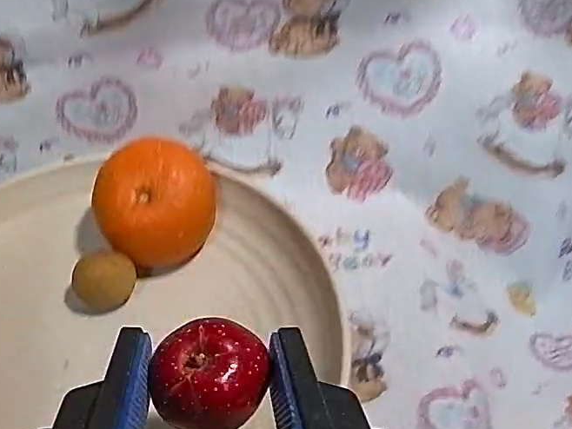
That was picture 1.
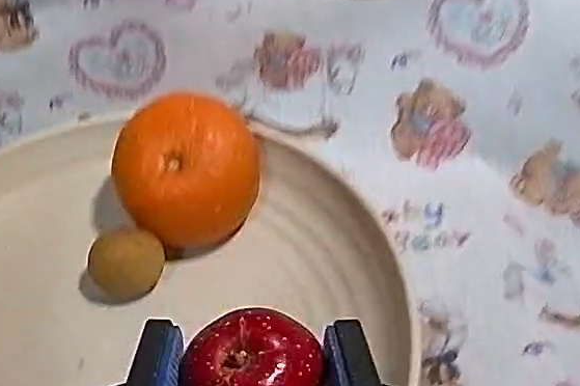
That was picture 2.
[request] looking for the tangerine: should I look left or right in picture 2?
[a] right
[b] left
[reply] b
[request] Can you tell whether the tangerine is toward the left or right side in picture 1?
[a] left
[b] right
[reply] a
